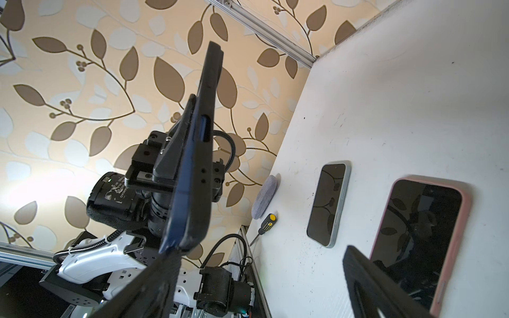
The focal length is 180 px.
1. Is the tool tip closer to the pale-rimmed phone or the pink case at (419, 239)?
the pink case
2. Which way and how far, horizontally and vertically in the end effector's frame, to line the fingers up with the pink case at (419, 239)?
right by 17.8 cm; down by 8.2 cm
